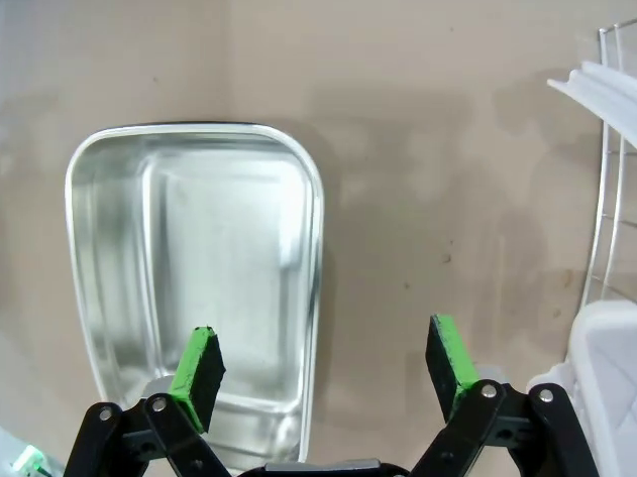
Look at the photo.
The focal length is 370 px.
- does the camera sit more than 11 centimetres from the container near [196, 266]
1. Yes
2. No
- 1
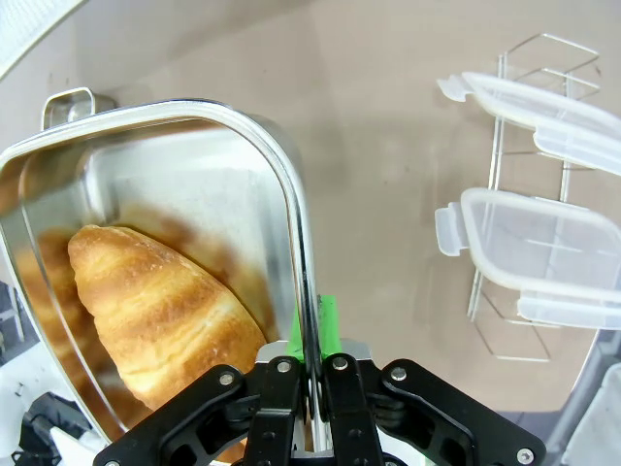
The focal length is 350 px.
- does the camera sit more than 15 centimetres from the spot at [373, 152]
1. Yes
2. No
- 1
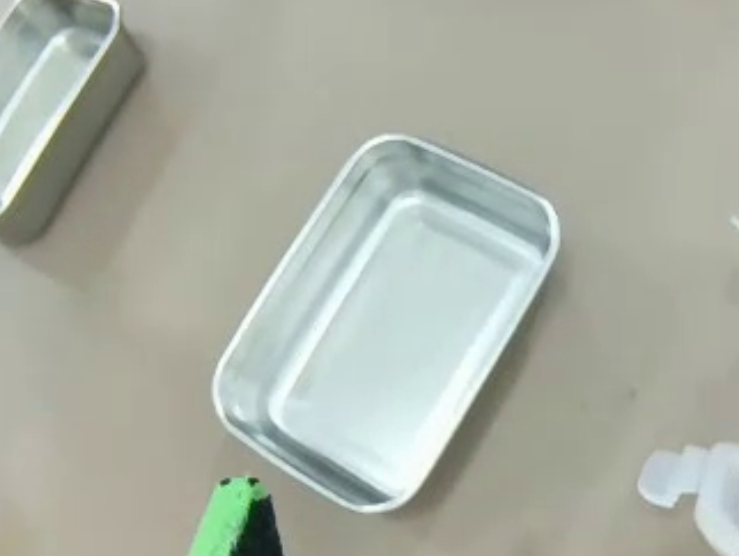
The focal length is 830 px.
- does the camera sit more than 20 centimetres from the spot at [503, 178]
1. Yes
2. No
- 1
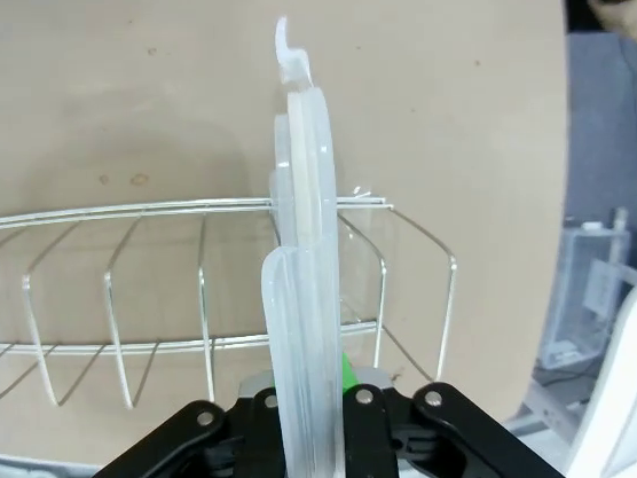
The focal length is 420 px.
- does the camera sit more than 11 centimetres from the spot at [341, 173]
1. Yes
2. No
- 1
